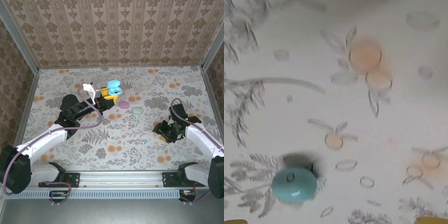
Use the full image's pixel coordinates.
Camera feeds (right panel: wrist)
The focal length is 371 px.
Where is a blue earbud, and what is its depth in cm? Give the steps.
Location: (294, 184)
Opposite edges: (272, 185), (317, 185)
Apparent span = 317 − 272 = 45 px
Real span ≈ 2.0 cm
Distance = focal length × real span ÷ apparent span = 371 × 2.0 ÷ 45 = 16.5 cm
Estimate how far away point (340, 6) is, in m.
0.126
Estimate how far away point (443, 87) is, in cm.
12.3
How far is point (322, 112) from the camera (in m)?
0.151
